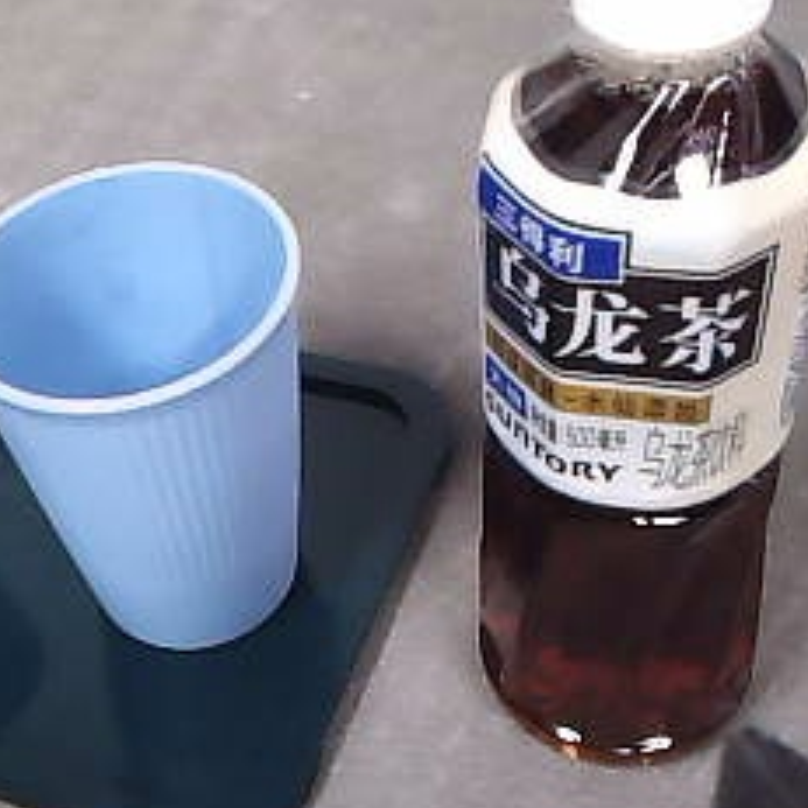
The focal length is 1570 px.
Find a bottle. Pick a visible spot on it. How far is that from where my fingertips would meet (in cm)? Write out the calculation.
Where the fingertips would meet: pixel (190, 786), depth ≈ 12.3 cm
Bottle: pixel (659, 166), depth ≈ 25.3 cm
Ahead = object depth - fingertip depth = 25.3 - 12.3 = 13.0 cm
Right of the fingertips ≈ 7.6 cm
Down from the fingertips ≈ -6.8 cm
Distance = √(ahead² + right² + down²) = √(13.0² + 7.6² + (-6.8)²) = 16.5 cm
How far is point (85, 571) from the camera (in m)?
0.400
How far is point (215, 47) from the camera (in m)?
0.596
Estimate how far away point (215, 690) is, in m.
0.400
